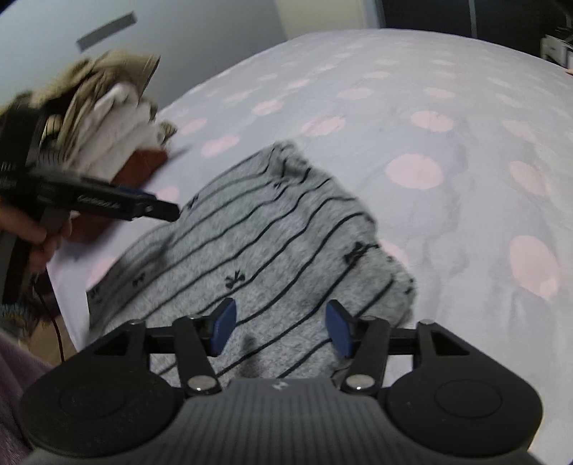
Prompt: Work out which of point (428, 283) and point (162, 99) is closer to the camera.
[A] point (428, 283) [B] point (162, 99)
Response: A

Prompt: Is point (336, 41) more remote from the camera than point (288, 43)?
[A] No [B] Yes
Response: A

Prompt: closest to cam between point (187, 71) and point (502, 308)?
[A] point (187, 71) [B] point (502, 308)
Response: B

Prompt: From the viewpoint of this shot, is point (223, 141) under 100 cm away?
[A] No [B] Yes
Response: B

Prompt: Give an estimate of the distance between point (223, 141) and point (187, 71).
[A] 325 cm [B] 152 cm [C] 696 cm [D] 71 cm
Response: B

